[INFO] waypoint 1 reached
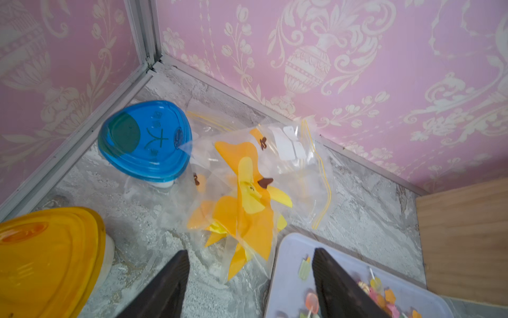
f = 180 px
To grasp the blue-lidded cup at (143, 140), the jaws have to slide left.
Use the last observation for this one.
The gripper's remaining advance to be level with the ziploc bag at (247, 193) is 7.6 centimeters.
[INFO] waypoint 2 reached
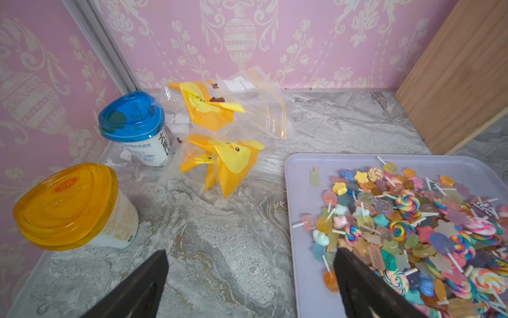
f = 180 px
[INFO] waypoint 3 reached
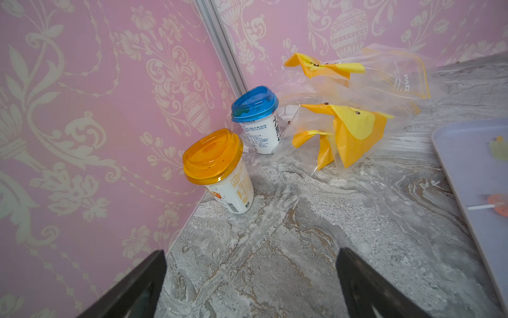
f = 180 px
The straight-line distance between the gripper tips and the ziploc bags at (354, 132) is 21.2 centimeters.
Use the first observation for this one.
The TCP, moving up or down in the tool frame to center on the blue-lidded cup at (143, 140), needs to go 1.0 centimeters up.
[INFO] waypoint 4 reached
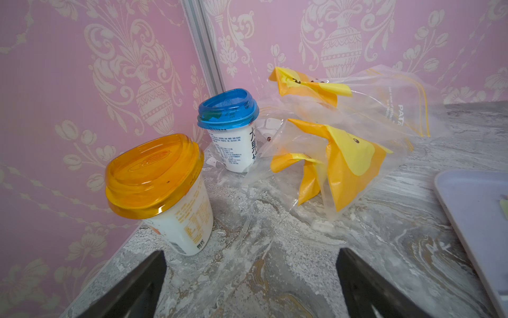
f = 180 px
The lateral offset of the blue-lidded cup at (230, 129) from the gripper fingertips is 2.9 centimeters left.
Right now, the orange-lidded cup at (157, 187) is 9.6 centimeters from the gripper tips.
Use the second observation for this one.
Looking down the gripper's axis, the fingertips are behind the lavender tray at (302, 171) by 23.1 centimeters.
